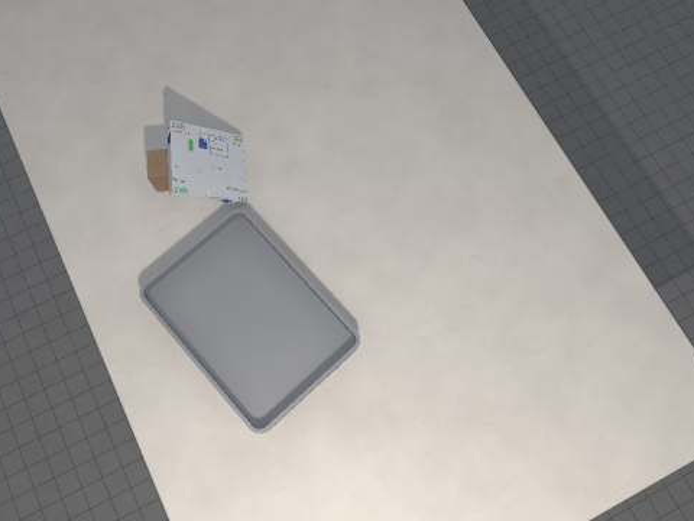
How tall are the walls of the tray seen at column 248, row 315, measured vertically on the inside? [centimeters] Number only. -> 2.1
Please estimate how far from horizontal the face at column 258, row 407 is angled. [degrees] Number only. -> 0
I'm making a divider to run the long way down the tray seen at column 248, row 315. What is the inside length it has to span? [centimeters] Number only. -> 25.0
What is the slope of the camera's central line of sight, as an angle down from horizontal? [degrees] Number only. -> 75
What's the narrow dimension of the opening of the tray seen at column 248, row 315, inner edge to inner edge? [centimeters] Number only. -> 17.9
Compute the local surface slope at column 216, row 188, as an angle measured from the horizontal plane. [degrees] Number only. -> 35
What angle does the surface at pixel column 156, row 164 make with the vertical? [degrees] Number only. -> 90
